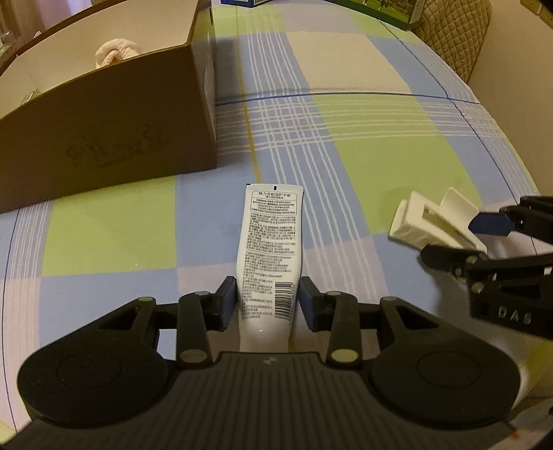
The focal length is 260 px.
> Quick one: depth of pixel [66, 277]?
15.8 cm.
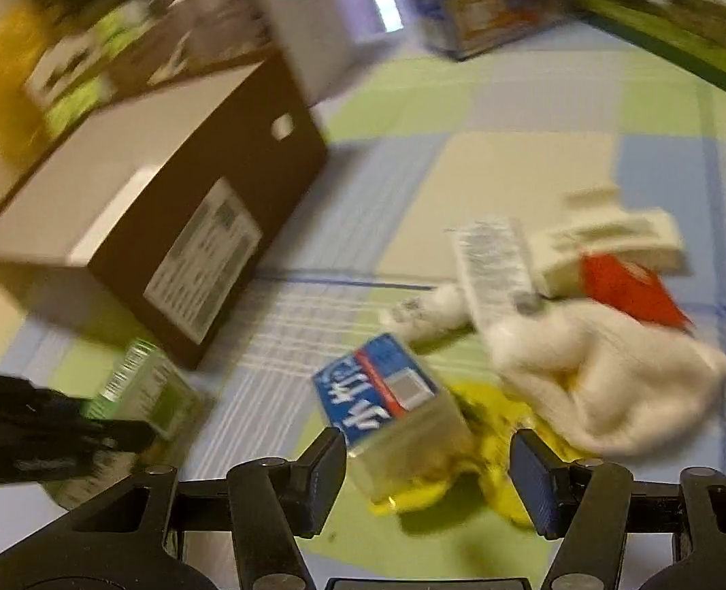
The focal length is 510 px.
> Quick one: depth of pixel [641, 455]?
19.2 cm.
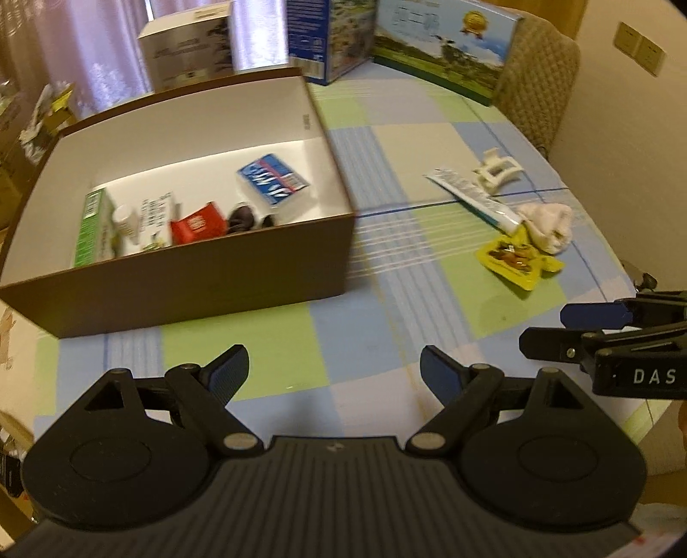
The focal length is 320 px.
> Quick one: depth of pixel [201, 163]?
37.2 cm.
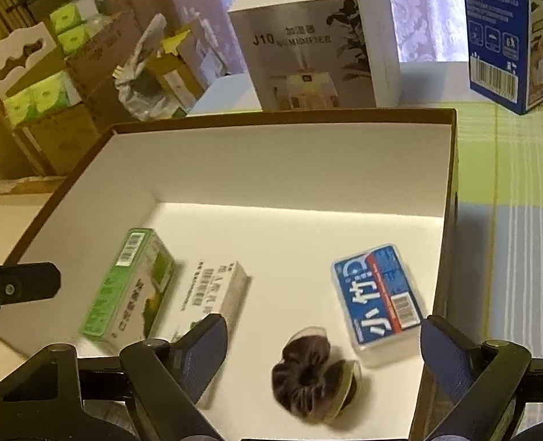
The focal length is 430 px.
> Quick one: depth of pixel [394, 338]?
26.6 cm.
